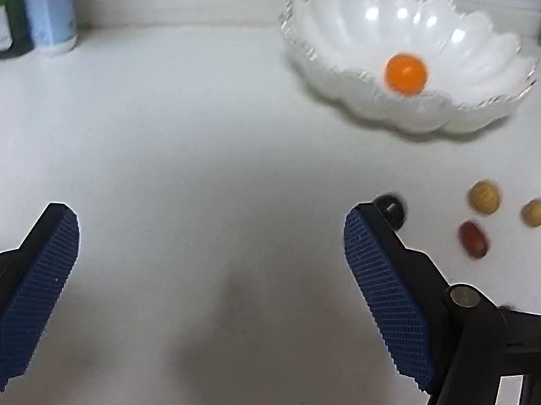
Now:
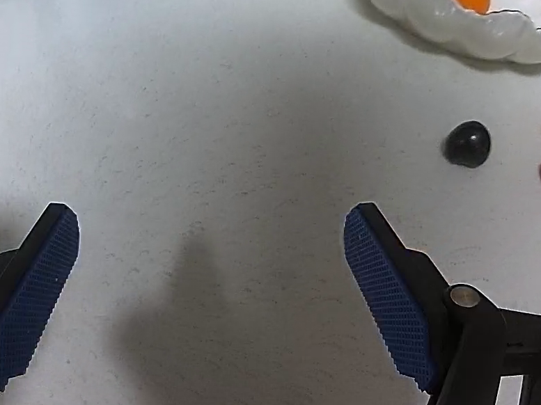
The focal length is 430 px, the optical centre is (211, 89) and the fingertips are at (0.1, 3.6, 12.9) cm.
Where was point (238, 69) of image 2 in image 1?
[199, 142]
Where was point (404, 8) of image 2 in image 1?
[340, 92]
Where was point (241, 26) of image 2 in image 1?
[199, 108]
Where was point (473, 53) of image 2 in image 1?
[406, 129]
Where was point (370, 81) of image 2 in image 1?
[306, 158]
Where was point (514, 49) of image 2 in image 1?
[442, 122]
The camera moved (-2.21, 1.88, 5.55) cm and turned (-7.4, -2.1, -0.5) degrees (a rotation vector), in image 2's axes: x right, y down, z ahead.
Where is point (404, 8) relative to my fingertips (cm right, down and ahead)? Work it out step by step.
Match in image 1: (340, 92)
Lens distortion: too large to triangulate
Depth by eye: about 29.9 cm
Right of the camera: about 14.7 cm
Down from the camera: about -6.1 cm
Offset = (right, down, depth) - fingertips = (14.7, -6.1, 29.9) - (0.1, 3.6, 12.9) = (14.6, -9.7, 17.0) cm
Would the fingertips close on that exact spot? no
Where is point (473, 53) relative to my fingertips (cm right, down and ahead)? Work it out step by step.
Match in image 1: (406, 129)
Lens distortion: too large to triangulate
Depth by eye: about 29.1 cm
Right of the camera: about 20.6 cm
Down from the camera: about -2.8 cm
Offset = (right, down, depth) - fingertips = (20.6, -2.8, 29.1) - (0.1, 3.6, 12.9) = (20.5, -6.4, 16.2) cm
Would the fingertips close on that exact spot? no
